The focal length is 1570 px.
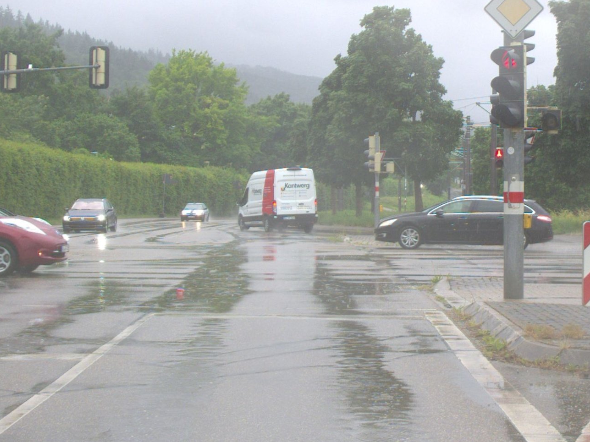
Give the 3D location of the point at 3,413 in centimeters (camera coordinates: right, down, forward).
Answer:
(-193, 127, 1045)

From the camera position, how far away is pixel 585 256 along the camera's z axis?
45.7 ft

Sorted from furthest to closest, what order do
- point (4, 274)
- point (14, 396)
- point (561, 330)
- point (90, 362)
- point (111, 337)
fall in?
1. point (4, 274)
2. point (111, 337)
3. point (561, 330)
4. point (90, 362)
5. point (14, 396)

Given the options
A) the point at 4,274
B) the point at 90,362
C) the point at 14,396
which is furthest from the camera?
the point at 4,274

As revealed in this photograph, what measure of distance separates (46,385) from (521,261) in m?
4.45

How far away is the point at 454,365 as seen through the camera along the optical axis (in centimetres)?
1401

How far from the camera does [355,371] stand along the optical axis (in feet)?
43.8

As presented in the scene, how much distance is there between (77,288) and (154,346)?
8.81 m

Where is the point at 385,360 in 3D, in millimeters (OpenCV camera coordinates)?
(801, 1223, 13874)

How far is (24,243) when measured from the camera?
89.9 feet

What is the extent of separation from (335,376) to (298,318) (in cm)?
485

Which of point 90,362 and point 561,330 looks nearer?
point 90,362

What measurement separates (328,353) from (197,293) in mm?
8572

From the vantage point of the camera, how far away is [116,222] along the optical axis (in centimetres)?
6639

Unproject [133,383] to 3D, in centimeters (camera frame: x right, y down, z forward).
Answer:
(-126, 127, 1236)

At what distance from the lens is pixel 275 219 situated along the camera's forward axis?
67318 millimetres

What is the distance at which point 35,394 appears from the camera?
11.5 metres

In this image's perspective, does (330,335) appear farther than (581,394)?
Yes

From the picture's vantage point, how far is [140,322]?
17568mm

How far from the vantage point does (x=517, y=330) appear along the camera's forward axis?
14.1 metres

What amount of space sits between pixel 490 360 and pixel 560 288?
894 mm

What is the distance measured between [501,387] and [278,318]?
15.3 ft

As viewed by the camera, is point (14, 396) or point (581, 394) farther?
point (581, 394)
